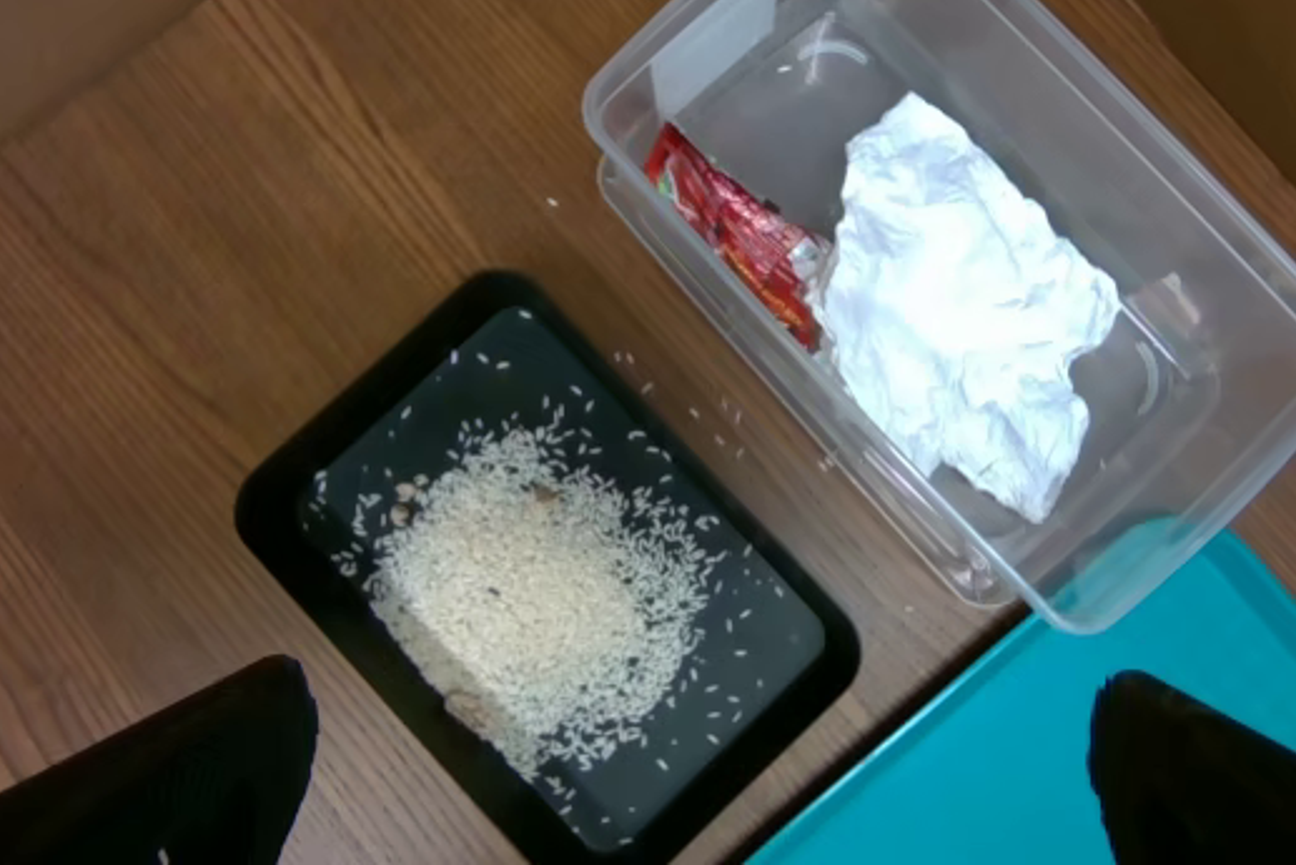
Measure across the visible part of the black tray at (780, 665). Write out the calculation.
Real size ≈ 28.7 cm
Edge pixels: (357, 382), (736, 790)
Size in the image = √((736 - 357)² + (790 - 382)²) = 557 px
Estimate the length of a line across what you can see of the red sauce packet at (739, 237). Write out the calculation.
Real size ≈ 3.7 cm
Edge pixels: (719, 257), (770, 208)
Size in the image = √((770 - 719)² + (257 - 208)²) = 71 px
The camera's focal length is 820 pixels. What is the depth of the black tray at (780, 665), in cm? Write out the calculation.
Distance from the camera = focal length × real size / size in the image = 820 × 28.7 / 557 = 42.3 cm
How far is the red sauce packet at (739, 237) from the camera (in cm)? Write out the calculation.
Distance from the camera = focal length × real size / size in the image = 820 × 3.7 / 71 = 42.7 cm
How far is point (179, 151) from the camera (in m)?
0.443
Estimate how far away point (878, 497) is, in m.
0.436
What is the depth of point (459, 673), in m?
0.418
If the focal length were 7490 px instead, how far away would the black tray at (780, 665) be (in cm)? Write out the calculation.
Distance from the camera = focal length × real size / size in the image = 7490 × 28.7 / 557 = 385.9 cm
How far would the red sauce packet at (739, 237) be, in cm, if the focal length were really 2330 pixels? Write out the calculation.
Distance from the camera = focal length × real size / size in the image = 2330 × 3.7 / 71 = 121.4 cm
